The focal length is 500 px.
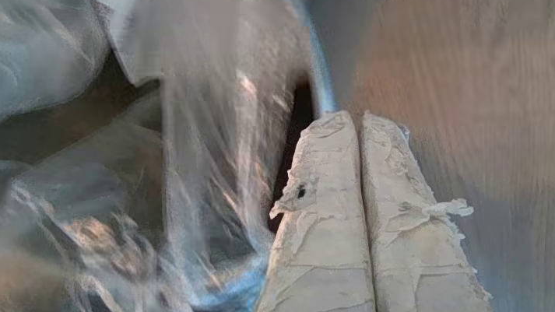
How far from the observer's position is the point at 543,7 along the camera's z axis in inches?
14.85

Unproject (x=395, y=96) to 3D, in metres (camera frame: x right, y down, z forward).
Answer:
(0.109, -0.054, 0.454)

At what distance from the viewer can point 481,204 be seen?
0.528m

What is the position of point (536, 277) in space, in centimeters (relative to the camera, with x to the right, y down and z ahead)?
(31.7, 14.9, 59.1)

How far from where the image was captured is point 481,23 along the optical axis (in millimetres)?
396

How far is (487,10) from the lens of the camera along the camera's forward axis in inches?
15.30

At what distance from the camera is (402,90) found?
0.450m

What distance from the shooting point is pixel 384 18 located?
412 mm

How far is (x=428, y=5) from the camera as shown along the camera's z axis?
397mm

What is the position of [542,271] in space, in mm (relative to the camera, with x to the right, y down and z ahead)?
(319, 139, 581)

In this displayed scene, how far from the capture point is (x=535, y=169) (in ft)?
1.580

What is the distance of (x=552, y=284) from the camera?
1.944 ft
